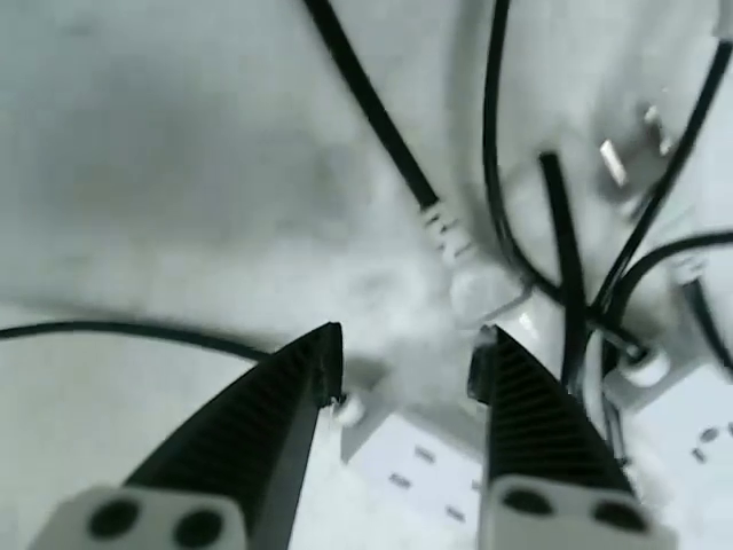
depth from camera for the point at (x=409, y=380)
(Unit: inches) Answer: 6
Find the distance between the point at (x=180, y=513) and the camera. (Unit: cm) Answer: 7
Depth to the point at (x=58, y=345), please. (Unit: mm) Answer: 151
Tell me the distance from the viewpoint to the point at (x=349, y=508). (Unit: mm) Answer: 179
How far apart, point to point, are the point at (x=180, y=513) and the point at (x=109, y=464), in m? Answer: 0.12
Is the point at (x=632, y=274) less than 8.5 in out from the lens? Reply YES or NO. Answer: YES.
